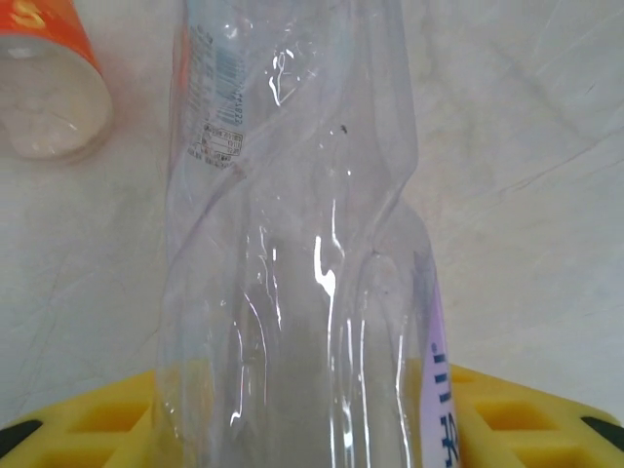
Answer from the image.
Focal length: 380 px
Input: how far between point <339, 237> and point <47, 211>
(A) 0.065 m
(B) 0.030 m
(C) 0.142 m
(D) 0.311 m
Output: C
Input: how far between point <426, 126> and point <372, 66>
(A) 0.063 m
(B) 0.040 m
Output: B
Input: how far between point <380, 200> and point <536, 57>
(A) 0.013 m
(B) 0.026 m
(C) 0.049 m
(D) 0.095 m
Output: D
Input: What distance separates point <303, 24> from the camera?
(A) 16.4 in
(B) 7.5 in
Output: B
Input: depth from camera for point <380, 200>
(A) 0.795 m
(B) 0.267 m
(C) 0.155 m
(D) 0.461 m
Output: C
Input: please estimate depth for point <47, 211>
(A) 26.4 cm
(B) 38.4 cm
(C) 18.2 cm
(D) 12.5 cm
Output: C
